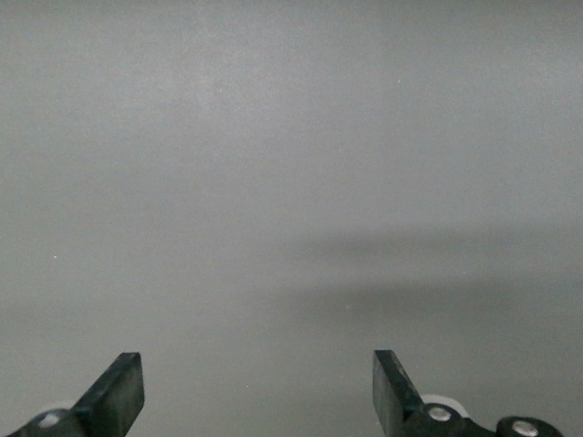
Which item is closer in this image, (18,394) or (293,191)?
(293,191)

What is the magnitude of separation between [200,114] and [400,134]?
0.249 meters

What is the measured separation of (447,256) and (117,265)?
441mm

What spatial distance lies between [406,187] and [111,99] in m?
0.387

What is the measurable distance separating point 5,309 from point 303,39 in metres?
0.545

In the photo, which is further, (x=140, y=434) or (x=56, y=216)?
(x=140, y=434)

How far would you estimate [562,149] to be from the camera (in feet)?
1.623

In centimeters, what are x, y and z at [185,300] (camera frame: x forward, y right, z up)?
(53.7, -14.6, -11.3)

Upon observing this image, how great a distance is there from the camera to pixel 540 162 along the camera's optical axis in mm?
498

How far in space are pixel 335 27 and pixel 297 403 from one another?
50.3 cm

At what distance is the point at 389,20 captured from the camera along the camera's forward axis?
471 mm

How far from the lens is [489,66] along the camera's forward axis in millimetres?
479

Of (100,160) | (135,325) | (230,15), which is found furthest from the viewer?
(135,325)

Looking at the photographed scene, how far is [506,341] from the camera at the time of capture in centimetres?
54.1

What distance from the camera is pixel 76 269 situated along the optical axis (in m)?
0.531

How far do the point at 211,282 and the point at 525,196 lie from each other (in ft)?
1.382

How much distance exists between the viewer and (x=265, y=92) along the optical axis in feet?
1.598

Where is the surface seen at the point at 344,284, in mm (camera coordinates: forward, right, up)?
(529, 71, -88)

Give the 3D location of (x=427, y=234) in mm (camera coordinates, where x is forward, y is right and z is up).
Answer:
(516, 176, -21)

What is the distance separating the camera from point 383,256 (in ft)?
1.711

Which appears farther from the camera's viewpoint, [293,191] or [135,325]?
[135,325]

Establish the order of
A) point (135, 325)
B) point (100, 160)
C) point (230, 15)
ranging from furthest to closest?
point (135, 325)
point (100, 160)
point (230, 15)

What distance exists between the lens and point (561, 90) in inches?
18.98
